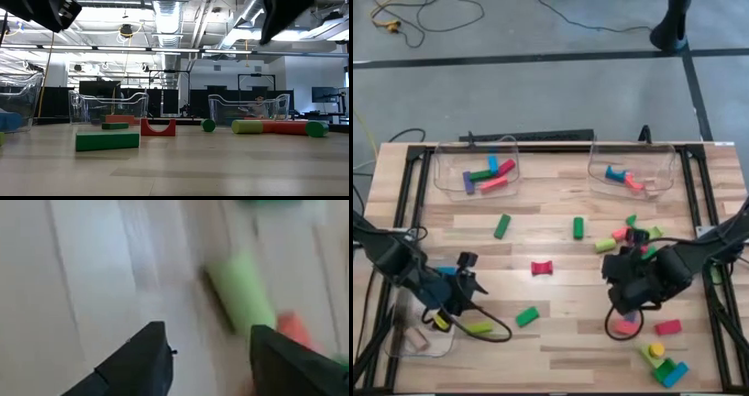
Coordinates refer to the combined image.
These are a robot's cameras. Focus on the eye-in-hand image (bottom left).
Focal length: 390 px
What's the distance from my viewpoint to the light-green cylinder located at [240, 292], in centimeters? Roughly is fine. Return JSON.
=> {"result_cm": 26}
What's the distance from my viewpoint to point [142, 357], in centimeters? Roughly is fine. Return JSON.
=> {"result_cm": 8}
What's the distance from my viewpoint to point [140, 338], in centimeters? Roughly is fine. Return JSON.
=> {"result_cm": 10}
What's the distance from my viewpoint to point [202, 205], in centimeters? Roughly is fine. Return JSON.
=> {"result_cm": 28}
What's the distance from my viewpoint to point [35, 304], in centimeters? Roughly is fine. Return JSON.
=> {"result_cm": 24}
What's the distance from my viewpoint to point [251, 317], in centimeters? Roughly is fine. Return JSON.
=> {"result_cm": 26}
